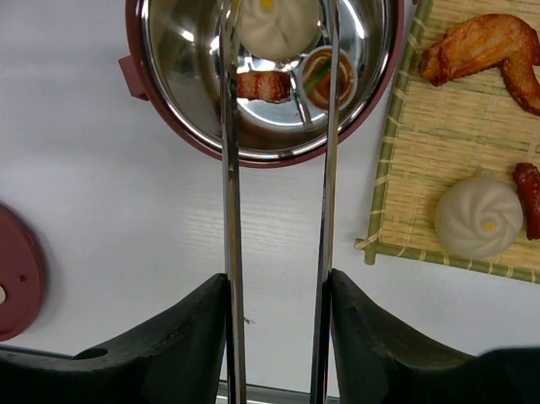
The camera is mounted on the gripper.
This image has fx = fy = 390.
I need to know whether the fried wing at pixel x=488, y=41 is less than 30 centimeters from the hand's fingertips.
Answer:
Yes
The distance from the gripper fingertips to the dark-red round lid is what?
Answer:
34.3 centimeters
